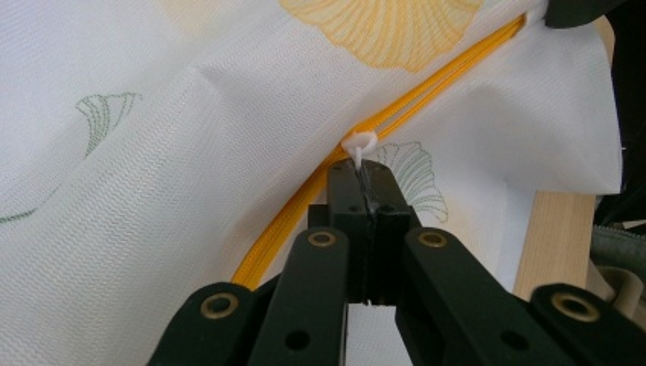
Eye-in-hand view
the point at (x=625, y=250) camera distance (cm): 28.2
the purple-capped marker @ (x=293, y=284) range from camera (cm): not in frame
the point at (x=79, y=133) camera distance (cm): 10.4
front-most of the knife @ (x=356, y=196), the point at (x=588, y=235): not in the image
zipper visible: yep
